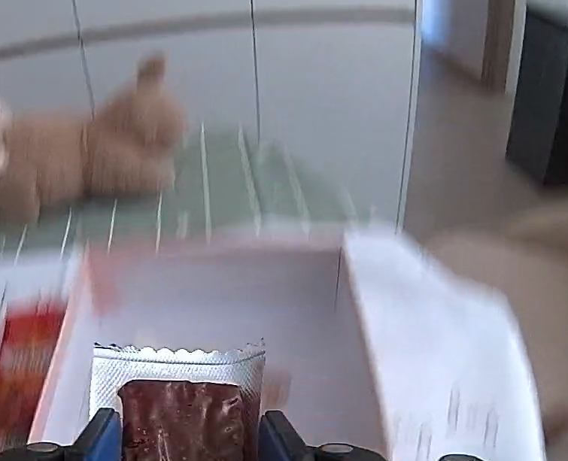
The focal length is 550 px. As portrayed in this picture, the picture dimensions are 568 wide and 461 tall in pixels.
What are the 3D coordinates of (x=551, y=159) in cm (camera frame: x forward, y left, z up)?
(207.6, -108.5, 30.4)

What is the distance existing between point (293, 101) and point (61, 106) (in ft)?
1.939

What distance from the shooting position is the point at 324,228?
1.789 ft

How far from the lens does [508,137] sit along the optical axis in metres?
2.339

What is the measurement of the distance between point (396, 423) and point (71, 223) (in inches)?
15.06

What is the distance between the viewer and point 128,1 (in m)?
1.217

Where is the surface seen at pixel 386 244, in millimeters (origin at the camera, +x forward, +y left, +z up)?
(524, -97, -12)

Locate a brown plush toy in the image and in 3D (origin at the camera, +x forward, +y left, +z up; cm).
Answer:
(90, 153), at (54.4, 19.4, 8.2)

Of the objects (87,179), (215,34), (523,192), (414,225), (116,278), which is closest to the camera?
(116,278)

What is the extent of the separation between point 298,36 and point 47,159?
3.099 ft

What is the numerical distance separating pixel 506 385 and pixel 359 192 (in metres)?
1.238

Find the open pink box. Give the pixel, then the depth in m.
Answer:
(218, 288), 0.425 m

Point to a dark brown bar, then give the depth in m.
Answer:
[182, 450], 0.126 m

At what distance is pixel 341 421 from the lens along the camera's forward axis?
348mm

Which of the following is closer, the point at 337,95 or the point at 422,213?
the point at 337,95

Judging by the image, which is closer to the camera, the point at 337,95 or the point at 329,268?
the point at 329,268

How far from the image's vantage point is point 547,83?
2.005 m

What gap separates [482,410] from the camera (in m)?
0.368

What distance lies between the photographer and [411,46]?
138.7 cm

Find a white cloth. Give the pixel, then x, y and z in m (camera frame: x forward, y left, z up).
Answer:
(444,356), at (0.411, -0.125, -0.092)

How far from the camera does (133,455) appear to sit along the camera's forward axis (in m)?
0.123
